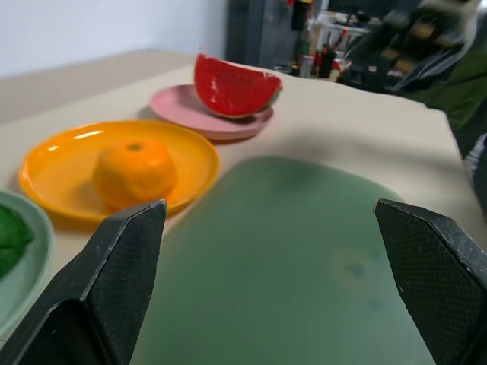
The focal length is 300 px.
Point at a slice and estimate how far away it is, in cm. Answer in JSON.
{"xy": [233, 91], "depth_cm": 46.4}
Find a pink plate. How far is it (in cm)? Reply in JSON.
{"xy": [176, 104], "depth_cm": 49.3}
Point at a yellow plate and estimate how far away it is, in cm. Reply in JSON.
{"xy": [55, 174], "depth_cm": 29.6}
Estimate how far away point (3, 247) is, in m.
0.20
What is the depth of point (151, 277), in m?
0.09
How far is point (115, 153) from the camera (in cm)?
25.5
